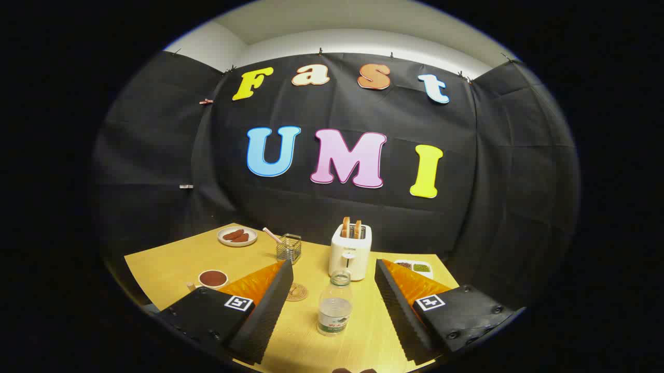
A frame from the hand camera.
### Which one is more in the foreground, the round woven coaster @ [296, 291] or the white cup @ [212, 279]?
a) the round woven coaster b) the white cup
b) the white cup

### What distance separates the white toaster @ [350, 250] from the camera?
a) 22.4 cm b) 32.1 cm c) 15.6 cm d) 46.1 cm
d) 46.1 cm

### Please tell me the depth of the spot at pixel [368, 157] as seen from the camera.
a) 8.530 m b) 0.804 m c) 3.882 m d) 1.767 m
b) 0.804 m

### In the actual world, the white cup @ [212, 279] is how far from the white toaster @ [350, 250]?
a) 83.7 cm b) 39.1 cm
b) 39.1 cm

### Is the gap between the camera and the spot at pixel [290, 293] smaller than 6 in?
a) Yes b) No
b) No

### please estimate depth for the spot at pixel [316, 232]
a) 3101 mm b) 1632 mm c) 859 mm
c) 859 mm

